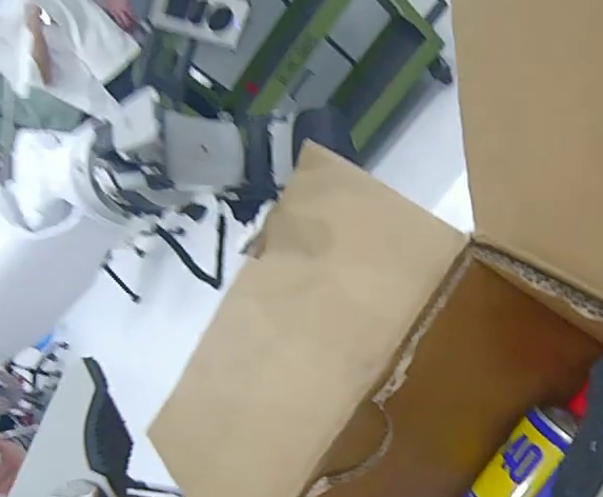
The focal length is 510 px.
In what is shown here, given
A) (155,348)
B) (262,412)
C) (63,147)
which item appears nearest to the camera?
(262,412)

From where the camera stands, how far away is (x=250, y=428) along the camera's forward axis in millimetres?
273

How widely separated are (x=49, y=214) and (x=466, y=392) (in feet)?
1.048

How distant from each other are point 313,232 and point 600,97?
17.1 centimetres

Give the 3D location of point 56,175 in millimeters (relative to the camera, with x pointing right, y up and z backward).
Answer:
(-171, 49, -380)

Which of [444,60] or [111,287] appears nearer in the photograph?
[444,60]

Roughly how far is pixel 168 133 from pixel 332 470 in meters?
0.204

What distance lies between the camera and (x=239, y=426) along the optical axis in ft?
0.918

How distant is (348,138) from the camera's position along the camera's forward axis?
0.334 m

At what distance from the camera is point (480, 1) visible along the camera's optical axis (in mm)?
154

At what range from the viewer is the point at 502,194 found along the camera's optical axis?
0.597 feet

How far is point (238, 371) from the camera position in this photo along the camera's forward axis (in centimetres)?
29.2

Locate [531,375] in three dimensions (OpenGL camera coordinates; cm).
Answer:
(11.8, -6.5, -24.4)

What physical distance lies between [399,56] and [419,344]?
5.159ft

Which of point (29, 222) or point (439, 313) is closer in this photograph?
point (439, 313)

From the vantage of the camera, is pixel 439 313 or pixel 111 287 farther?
pixel 111 287

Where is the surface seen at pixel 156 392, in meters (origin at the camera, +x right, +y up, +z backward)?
(-0.699, -0.675, -2.388)

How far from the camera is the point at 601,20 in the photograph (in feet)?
0.382

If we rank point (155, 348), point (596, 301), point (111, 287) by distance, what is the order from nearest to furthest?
point (596, 301) → point (155, 348) → point (111, 287)

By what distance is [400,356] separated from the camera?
0.219 meters

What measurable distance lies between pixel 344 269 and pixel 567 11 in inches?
6.05

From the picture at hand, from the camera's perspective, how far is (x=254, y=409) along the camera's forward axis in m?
0.275

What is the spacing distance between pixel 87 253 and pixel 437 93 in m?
1.494
